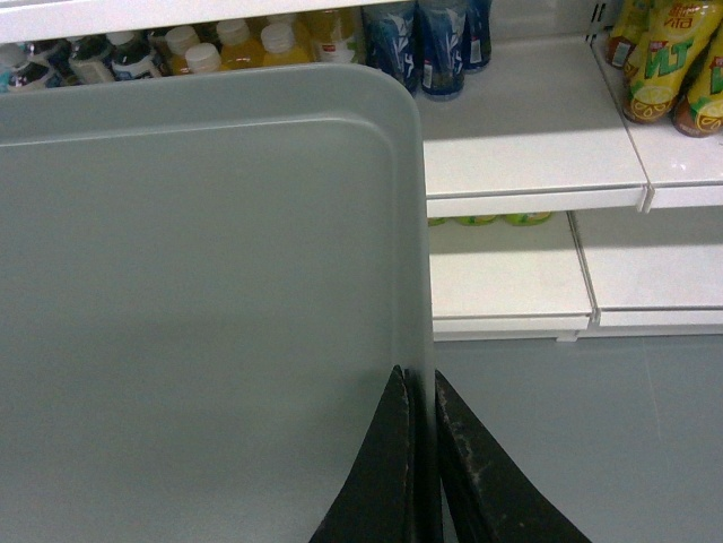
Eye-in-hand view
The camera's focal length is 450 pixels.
| closest to lens, the surface at (112,370) or the surface at (184,132) | the surface at (112,370) |
| the surface at (48,282) depth value | 13 centimetres |
| the surface at (125,513) distance from lens | 10 centimetres |
